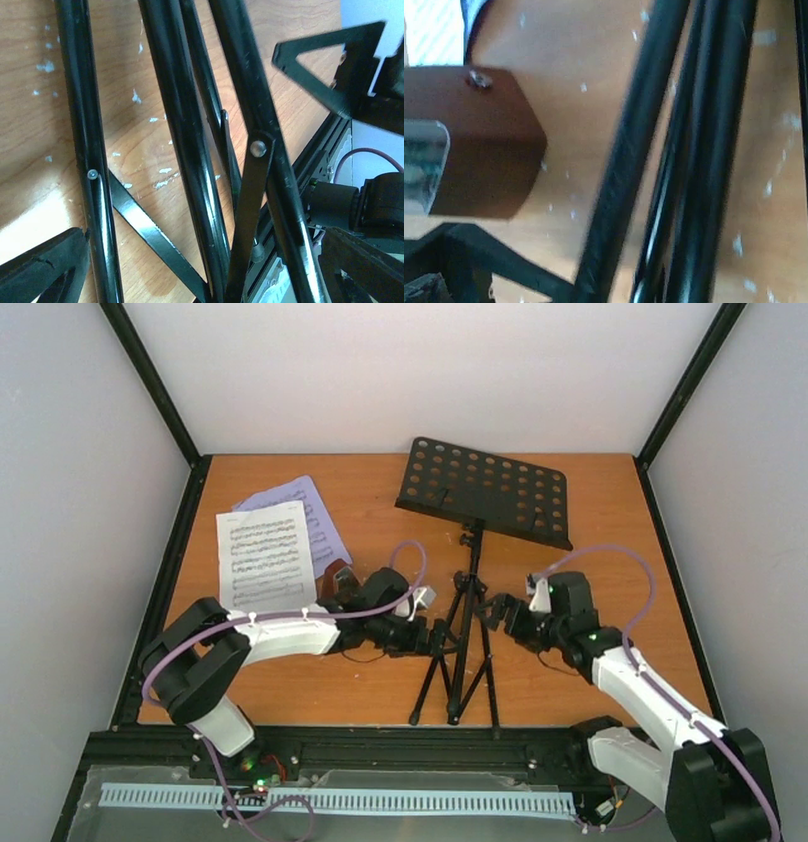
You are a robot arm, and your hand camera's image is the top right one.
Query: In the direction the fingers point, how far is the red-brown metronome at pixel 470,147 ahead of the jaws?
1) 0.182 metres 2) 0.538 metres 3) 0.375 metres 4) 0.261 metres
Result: 1
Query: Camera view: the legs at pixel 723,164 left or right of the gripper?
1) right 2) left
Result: 1
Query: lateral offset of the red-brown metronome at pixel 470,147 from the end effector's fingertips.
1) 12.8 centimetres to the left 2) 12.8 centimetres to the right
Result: 1
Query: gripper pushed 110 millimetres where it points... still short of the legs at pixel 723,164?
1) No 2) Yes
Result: 1
